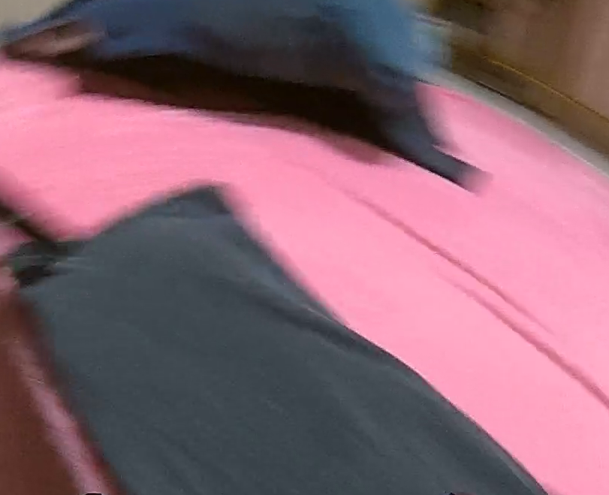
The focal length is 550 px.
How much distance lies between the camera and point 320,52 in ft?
1.919

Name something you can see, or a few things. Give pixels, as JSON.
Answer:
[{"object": "trousers", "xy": [257, 408]}]

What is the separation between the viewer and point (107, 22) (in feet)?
1.981

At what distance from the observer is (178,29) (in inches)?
23.24

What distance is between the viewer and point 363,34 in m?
0.564

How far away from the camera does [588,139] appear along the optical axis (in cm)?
174.3

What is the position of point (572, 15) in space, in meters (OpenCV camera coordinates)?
(0.931, -0.855, 1.688)

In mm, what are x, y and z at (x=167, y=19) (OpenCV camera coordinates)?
(-148, -265, 590)

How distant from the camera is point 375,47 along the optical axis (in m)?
0.567

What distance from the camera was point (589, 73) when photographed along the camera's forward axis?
1.729m

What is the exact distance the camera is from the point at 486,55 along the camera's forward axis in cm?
191.0
